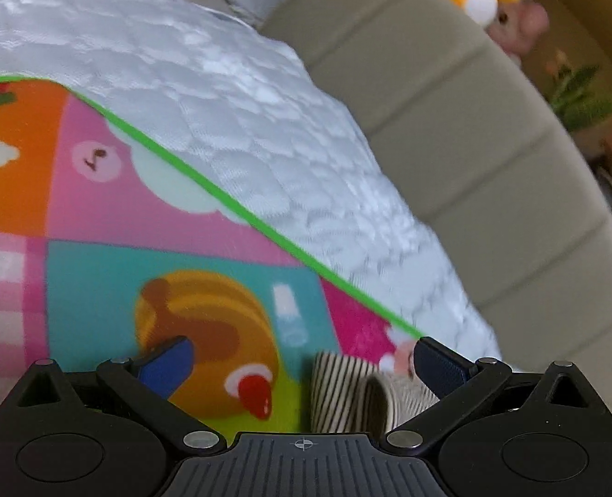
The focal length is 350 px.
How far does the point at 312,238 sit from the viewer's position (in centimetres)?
28.9

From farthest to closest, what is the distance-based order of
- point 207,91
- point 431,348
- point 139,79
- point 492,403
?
1. point 207,91
2. point 139,79
3. point 431,348
4. point 492,403

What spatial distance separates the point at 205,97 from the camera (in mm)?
290

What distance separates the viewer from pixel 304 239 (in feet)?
0.915

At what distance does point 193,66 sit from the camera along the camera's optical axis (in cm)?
30.6

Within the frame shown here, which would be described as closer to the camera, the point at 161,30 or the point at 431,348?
the point at 431,348

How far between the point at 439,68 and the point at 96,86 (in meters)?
0.521

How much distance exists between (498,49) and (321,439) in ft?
2.072

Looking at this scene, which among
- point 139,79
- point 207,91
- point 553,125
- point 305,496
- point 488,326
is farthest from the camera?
point 488,326

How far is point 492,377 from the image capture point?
0.081 metres

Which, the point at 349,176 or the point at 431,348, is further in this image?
the point at 349,176

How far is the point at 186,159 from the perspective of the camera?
226 millimetres

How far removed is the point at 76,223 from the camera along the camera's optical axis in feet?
0.451

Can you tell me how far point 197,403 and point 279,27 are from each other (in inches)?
28.52

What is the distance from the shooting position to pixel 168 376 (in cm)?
10.6

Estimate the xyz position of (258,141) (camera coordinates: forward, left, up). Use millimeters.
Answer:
(315, 45, 102)

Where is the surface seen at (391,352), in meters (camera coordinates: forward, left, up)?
(0.279, -0.073, -0.089)

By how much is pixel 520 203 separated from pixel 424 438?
540 millimetres

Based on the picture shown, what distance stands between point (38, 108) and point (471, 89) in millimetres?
575

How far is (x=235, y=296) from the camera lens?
193mm

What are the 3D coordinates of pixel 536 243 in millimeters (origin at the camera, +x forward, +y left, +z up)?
(478, -381, 11)

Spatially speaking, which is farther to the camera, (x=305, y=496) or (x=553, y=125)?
(x=553, y=125)

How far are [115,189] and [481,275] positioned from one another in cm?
54.8
